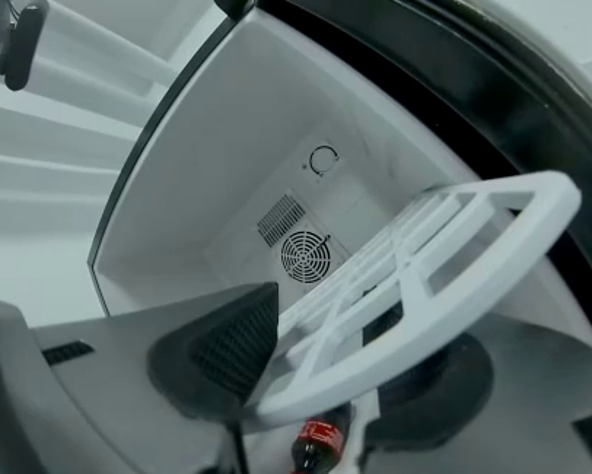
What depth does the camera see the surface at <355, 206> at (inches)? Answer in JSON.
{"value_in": 11.9}
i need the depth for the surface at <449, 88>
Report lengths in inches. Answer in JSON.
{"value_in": 2.2}
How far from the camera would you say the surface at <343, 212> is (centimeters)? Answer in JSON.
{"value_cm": 31.2}
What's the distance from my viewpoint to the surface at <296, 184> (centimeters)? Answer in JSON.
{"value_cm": 33.6}
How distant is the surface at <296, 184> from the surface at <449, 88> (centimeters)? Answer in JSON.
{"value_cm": 28.8}
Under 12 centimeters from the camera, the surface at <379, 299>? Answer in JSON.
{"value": true}
